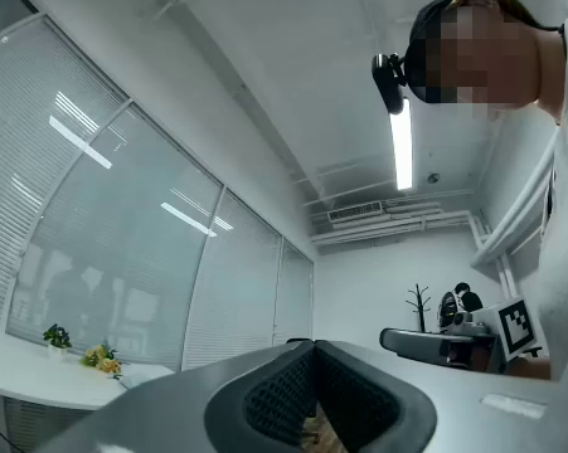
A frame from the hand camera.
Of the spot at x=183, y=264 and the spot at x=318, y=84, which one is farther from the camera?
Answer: spot at x=318, y=84
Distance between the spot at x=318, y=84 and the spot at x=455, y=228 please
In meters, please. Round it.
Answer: 3.0
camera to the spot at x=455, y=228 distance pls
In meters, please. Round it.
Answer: 2.4
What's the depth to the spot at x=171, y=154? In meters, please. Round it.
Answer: 1.4
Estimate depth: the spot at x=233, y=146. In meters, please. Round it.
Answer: 2.0
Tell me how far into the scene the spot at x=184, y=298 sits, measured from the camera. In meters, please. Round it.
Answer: 1.3
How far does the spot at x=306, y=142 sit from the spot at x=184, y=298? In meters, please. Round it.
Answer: 2.2
